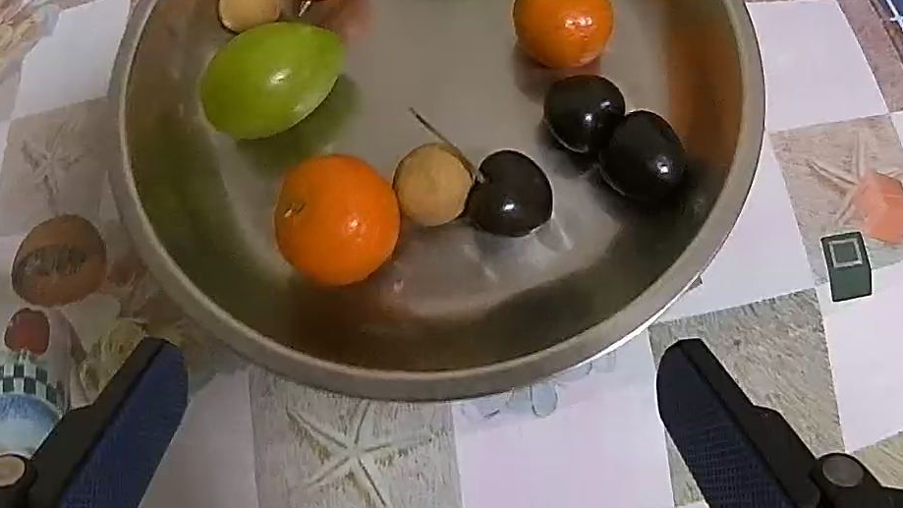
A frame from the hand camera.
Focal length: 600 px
In a frame centered on the green fruit near x=271, y=78 with image x pointing right, is the x coordinate of the tan fruit near x=433, y=184 positive or negative?
(A) negative
(B) positive
=> B
If the image were flipped top to bottom before planning, on which side, left or right, would the metal bowl near x=186, y=288 appear?
(A) right
(B) left
=> B
If the image were cropped to keep only x >= width / 2, would the green fruit near x=271, y=78 be cut out?
(A) no
(B) yes
=> B
If you index the photo as a matrix with rows counted from the top, does the tan fruit near x=433, y=184 sit in a later row than the green fruit near x=271, y=78?
(A) no
(B) yes
=> B
If your eyes travel down the frame, which of the tan fruit near x=433, y=184 or the green fruit near x=271, y=78 is the final one they meet?
(A) the green fruit
(B) the tan fruit
=> B
